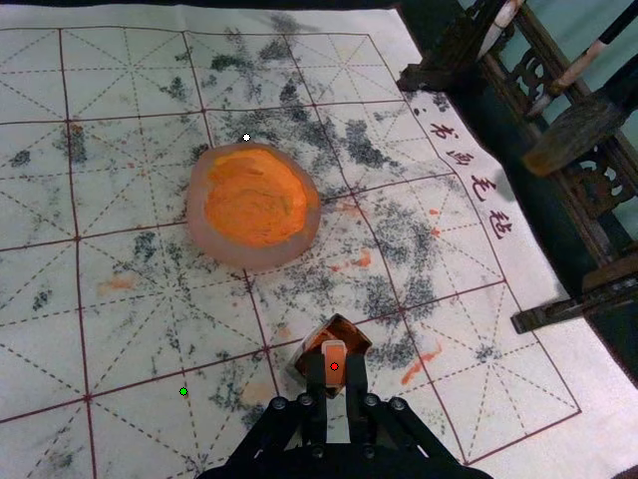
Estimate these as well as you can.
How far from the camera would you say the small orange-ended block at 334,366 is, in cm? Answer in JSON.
{"result_cm": 15.4}
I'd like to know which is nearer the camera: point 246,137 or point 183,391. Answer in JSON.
{"result": "point 183,391"}
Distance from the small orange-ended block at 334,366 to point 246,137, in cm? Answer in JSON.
{"result_cm": 22.1}
